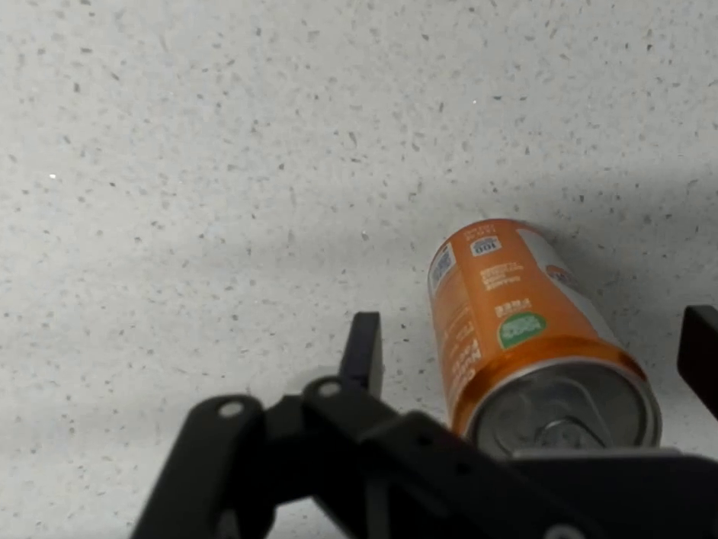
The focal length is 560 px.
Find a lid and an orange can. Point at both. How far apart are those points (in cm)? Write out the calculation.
Lid: at (575, 405), depth ~ 14.7 cm
Orange can: at (548, 389), depth ~ 14.5 cm
Offset in the image plane ~ 0.9 cm
Depth offset = 14.7 - 14.5 = 0.2 cm
Total distance = sqrt(offset in the image plane**2 + depth offset**2) = sqrt(0.9**2 + 0.2**2) = 0.9 cm
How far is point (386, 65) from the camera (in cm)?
20.3
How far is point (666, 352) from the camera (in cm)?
26.7
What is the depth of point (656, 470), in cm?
8.9
